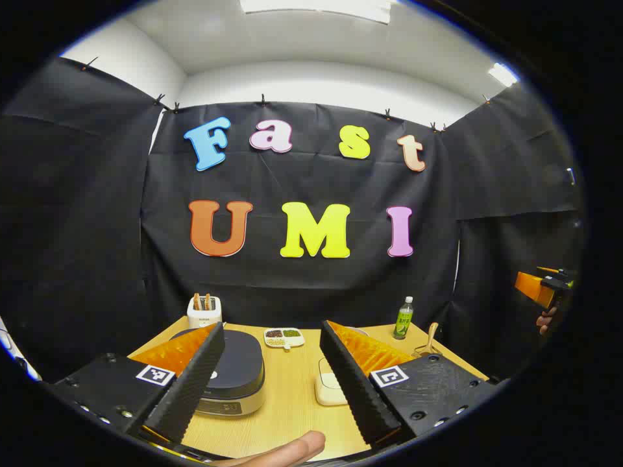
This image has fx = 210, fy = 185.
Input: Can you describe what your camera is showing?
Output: A wide fisheye view shows a two-fingered gripper held over a light wooden table with a few kitchen items, in front of black curtains decorated with large colourful letters.
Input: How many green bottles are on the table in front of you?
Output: Just one.
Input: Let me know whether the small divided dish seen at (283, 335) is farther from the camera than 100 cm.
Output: No
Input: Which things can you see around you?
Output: I can see a wooden table with a dark rounded appliance, a divided dish, a green bottle and a white container on it, plus black curtains with colourful letters behind.
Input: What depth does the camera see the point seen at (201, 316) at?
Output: 60.6 cm or so.
